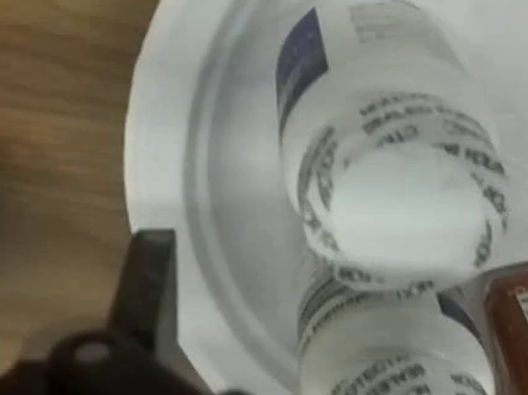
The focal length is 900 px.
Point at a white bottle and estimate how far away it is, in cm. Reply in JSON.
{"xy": [392, 167], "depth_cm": 16.4}
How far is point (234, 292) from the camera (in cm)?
26.1
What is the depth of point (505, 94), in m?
0.248
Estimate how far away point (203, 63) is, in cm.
22.7
